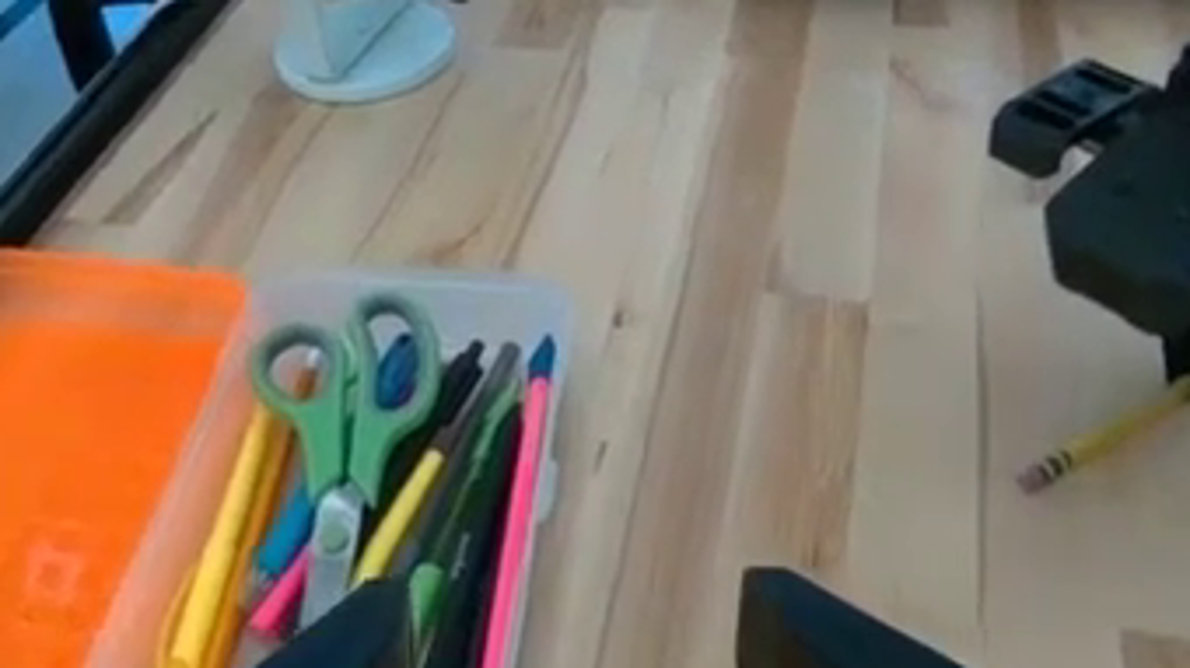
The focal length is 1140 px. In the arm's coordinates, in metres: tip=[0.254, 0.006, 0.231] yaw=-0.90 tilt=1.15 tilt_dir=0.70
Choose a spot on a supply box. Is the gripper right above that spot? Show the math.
Supply box: at (355, 540)
Spot straight below the gripper: below the picture
Offset right in the picture ≈ -0.068 m
Offset up in the picture ≈ 0.191 m
Picture right, in the arm's axes = (cos(yaw), sin(yaw)) = (cos(-0.90), sin(-0.90)) = (0.622, -0.783)
Picture up, in the arm's axes = (-sin(yaw), cos(yaw)) = (0.783, 0.622)
Move = offset right × picture right + offset up × picture up = -0.068 × (0.622, -0.783) + 0.191 × (0.783, 0.622) = (0.107, 0.172) m
New position = tip + move = (0.254, 0.006) + (0.107, 0.172) = (0.361, 0.178) m
Distance to move = √(0.107² + 0.172²) = 0.203 m
Lined up (within 0.02 m)? 0.203 ≥ 0.02, so no
